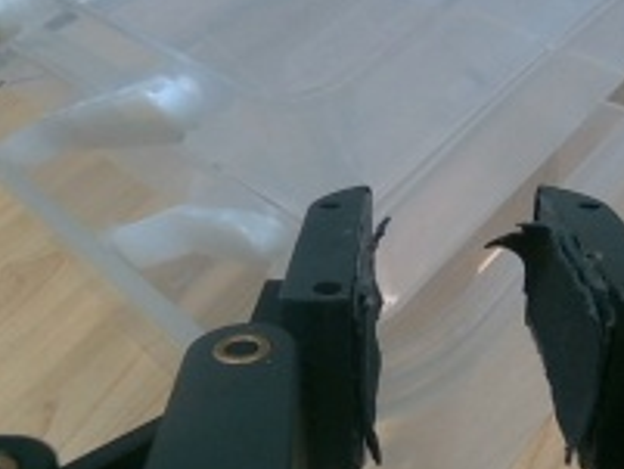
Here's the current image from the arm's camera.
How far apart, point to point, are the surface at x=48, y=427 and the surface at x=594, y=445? approximately 21.3 centimeters
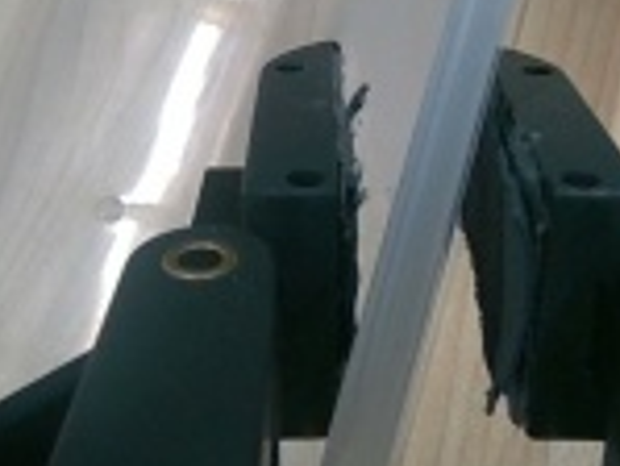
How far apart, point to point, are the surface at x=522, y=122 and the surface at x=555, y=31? approximately 10.8 centimeters
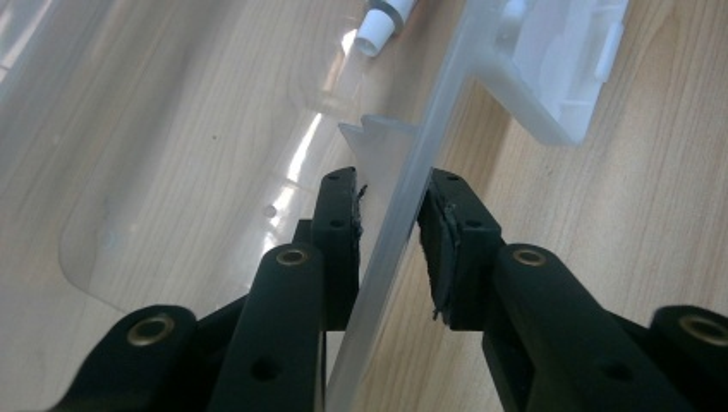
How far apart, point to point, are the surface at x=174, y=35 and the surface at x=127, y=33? approximately 3.1 centimeters
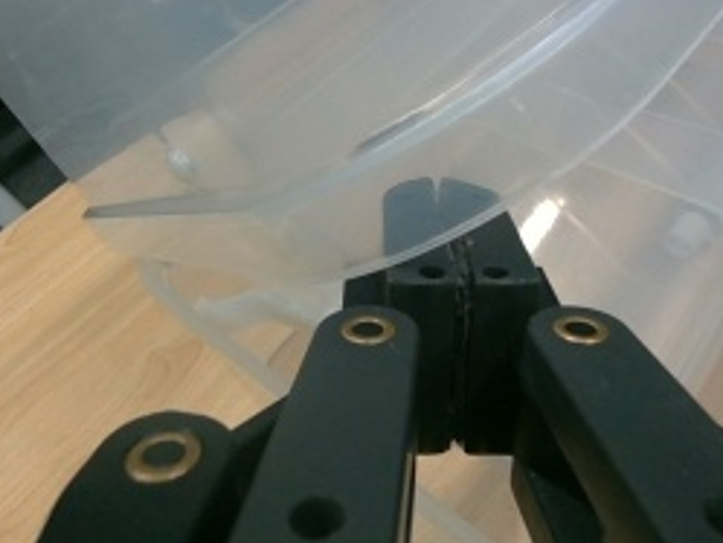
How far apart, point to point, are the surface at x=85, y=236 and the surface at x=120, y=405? approximately 12.8 centimeters
